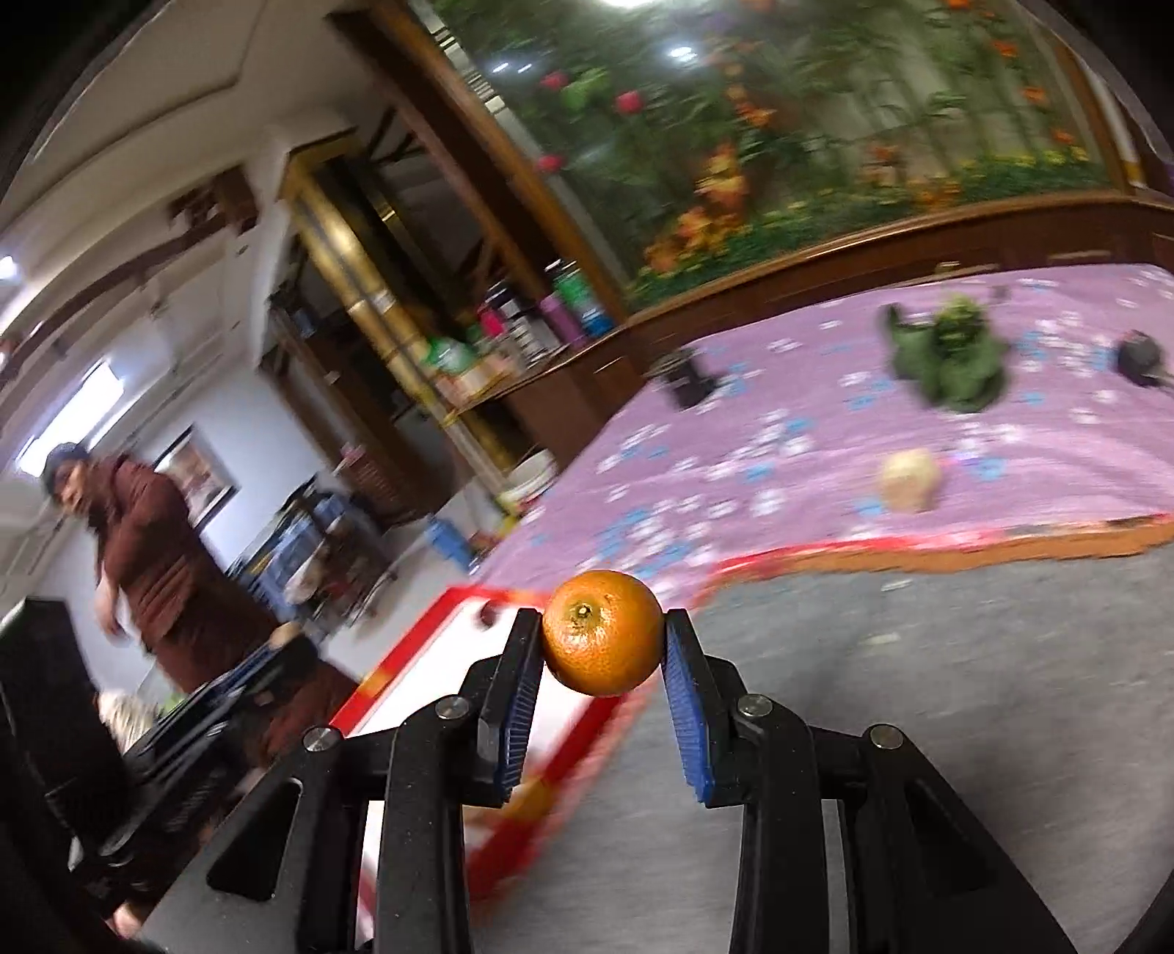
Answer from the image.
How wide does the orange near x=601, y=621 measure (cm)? 3.0 centimeters.
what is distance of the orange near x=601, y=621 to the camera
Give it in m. 0.106 meters.
